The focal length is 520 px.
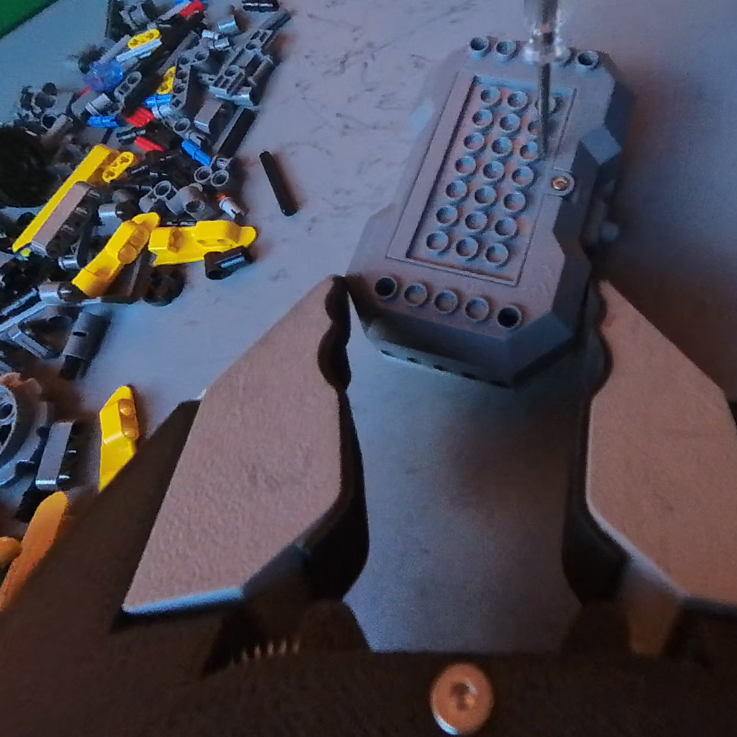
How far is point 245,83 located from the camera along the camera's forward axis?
224 millimetres

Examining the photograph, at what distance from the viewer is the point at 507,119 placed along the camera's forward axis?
0.451 feet

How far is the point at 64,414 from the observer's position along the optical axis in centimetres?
21.1

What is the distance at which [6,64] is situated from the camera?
288mm

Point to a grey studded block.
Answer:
[485,193]

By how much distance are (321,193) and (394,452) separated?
103 mm

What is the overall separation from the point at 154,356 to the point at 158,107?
112 mm

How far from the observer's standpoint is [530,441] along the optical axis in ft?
0.49

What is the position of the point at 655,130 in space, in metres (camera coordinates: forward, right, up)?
(0.162, 0.101, 0.083)

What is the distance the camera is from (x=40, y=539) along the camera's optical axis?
0.619 ft

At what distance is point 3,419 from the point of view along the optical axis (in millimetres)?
203

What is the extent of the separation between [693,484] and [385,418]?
0.352 ft

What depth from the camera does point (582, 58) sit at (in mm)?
138

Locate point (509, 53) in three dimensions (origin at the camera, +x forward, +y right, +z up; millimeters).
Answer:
(140, 41, 91)
